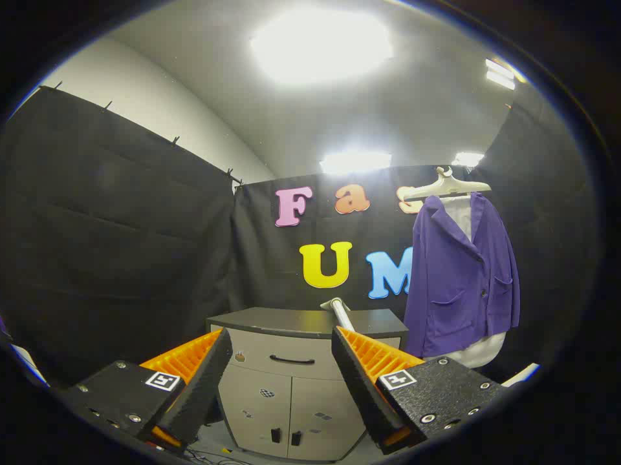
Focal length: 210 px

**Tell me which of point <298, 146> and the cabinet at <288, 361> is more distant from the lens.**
Point <298, 146> is further.

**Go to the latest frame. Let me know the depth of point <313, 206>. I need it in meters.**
It's roughly 1.45 meters from the lens.

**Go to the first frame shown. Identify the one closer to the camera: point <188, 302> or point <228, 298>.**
Point <188, 302> is nearer.

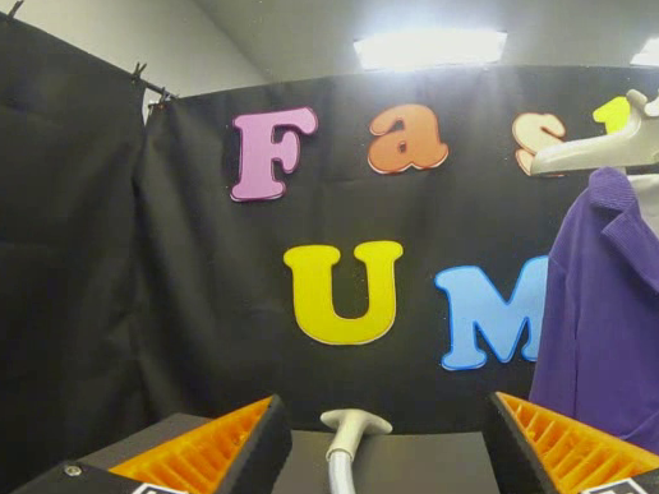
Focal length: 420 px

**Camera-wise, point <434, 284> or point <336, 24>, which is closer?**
Pretty sure it's point <434, 284>.

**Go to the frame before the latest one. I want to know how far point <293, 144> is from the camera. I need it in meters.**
Its depth is about 2.71 meters.

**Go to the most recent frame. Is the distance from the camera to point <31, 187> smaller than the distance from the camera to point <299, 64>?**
Yep.

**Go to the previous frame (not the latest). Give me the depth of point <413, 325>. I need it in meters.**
Depth: 0.57 meters.

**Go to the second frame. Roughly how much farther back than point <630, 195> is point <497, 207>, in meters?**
Roughly 0.63 meters.

